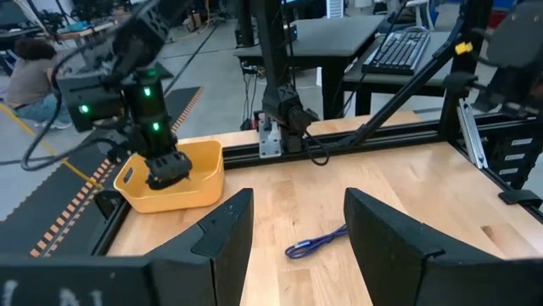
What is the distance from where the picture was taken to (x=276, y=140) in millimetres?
688

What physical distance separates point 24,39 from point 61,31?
1124mm

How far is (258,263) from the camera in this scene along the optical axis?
0.430 meters

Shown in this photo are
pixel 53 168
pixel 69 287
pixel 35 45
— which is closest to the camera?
pixel 69 287

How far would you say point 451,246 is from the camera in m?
0.061

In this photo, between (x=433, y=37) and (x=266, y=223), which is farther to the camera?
(x=433, y=37)

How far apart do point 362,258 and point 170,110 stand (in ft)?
11.205

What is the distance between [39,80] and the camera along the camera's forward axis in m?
2.920

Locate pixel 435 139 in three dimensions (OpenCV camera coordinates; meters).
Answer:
(0.379, -0.037, 0.639)

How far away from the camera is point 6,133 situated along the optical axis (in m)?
3.221

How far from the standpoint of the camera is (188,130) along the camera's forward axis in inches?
107.12

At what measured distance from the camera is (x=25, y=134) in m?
3.142

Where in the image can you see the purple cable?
[316, 243]

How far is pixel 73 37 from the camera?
384.4 centimetres

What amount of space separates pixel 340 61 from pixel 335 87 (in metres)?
0.090

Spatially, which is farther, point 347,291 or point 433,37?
point 433,37

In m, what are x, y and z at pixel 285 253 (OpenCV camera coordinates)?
(0.019, 0.157, 0.439)

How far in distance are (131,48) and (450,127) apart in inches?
25.56
